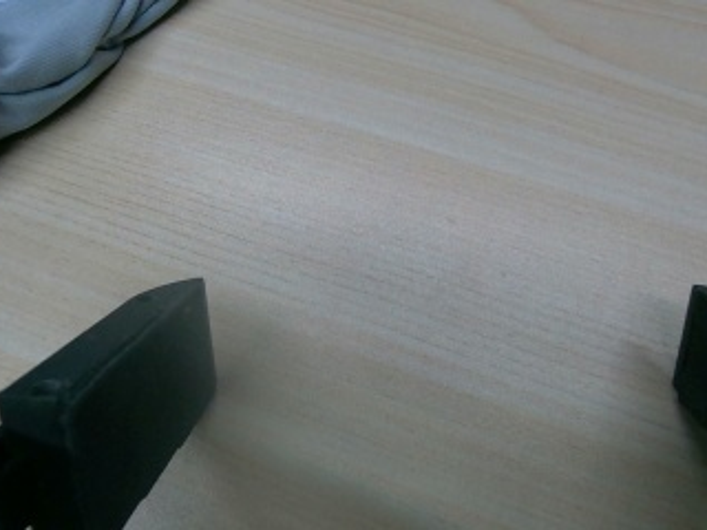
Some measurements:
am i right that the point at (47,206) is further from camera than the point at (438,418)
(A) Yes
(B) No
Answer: (A) Yes
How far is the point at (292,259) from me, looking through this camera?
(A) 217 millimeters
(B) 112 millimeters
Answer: (B) 112 millimeters
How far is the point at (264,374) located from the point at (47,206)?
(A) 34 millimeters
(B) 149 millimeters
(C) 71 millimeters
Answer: (C) 71 millimeters
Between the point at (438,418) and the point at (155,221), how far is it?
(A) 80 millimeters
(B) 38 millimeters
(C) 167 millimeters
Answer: (A) 80 millimeters
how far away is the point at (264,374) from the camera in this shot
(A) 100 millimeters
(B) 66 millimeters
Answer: (A) 100 millimeters
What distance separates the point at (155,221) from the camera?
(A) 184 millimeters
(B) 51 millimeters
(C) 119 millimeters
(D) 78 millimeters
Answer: (C) 119 millimeters
